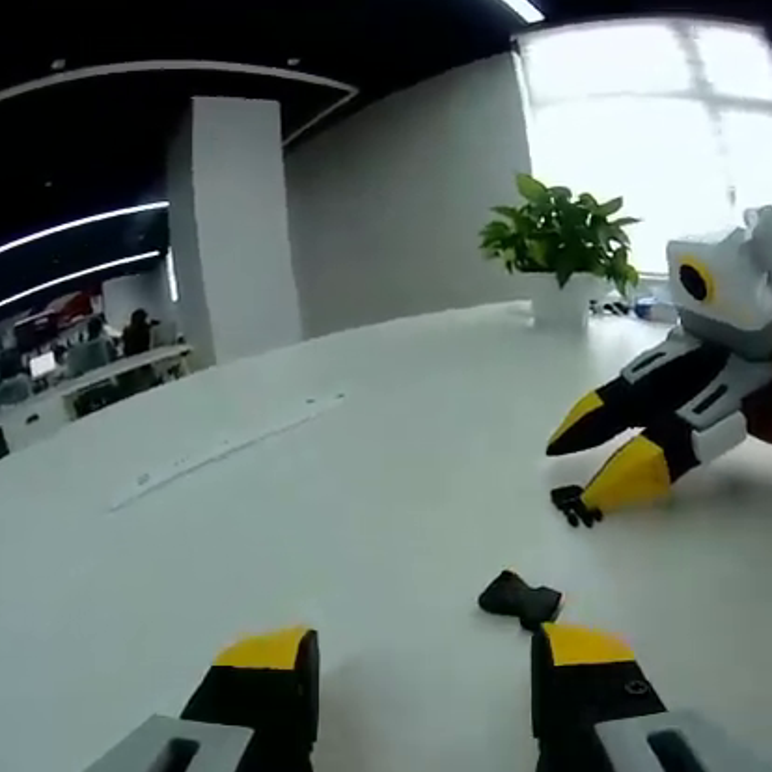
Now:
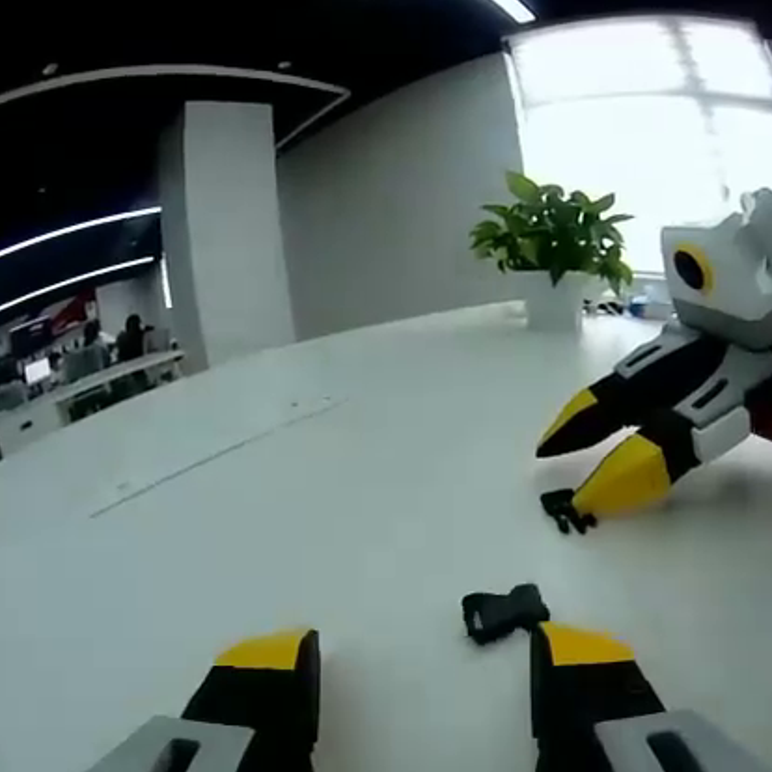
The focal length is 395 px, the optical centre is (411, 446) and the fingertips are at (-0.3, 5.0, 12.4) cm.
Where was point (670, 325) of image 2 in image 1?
[674, 332]
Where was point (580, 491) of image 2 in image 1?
[588, 488]
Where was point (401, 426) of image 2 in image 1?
[415, 423]
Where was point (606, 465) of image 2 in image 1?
[612, 464]
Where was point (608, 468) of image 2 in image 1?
[614, 467]
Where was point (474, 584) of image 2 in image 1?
[484, 574]
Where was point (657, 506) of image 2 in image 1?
[659, 503]
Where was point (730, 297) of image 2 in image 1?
[731, 308]
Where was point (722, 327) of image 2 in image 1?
[723, 336]
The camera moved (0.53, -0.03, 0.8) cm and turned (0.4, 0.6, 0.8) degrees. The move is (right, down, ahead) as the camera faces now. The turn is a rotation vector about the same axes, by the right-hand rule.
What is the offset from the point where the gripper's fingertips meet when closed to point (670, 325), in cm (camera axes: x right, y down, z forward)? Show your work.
Same point in image 1: (674, 332)
Lens distortion: too large to triangulate
Depth by eye ≈ 21.2 cm
Right of the camera ≈ 17.2 cm
Down from the camera ≈ -8.0 cm
Offset = (right, down, depth) - fingertips = (17.2, -8.0, 21.2) - (-0.3, 5.0, 12.4) = (17.5, -13.0, 8.8) cm
Between the fingers? no
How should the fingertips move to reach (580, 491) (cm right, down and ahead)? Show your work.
Same point in image 1: (588, 488)
Lens distortion: small
With the camera's turn undone = (588, 488) rotated by (-0.4, -0.6, -0.8) degrees = (584, 488)
Shift in x = 584 - 580 = 4 px, too small to triangulate
Depth by eye ≈ 17.5 cm
Right of the camera ≈ 8.1 cm
Down from the camera ≈ 2.1 cm
Offset = (right, down, depth) - fingertips = (8.1, 2.1, 17.5) - (-0.3, 5.0, 12.4) = (8.4, -2.9, 5.1) cm
Between the fingers? no
